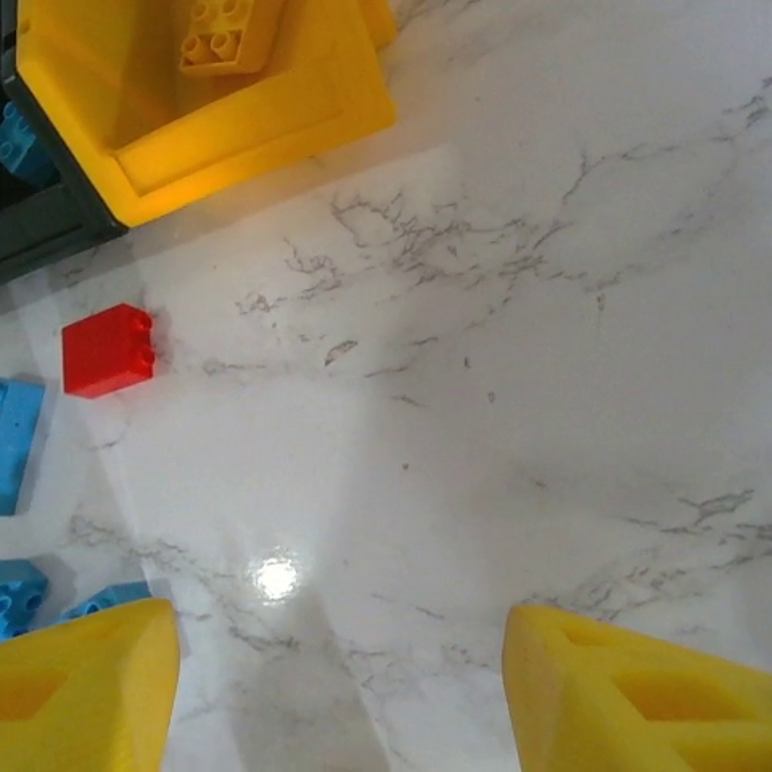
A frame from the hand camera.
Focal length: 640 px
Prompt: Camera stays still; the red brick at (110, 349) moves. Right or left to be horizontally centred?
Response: right

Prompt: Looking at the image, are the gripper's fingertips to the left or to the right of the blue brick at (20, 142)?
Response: right

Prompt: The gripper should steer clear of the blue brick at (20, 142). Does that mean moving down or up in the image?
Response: down

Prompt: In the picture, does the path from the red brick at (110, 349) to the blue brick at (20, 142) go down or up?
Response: up

